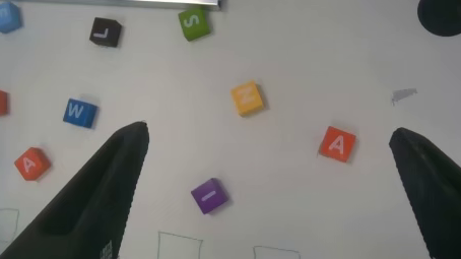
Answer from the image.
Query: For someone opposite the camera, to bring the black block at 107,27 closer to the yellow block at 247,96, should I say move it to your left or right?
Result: Left
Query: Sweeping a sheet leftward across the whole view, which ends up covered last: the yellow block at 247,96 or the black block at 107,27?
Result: The black block
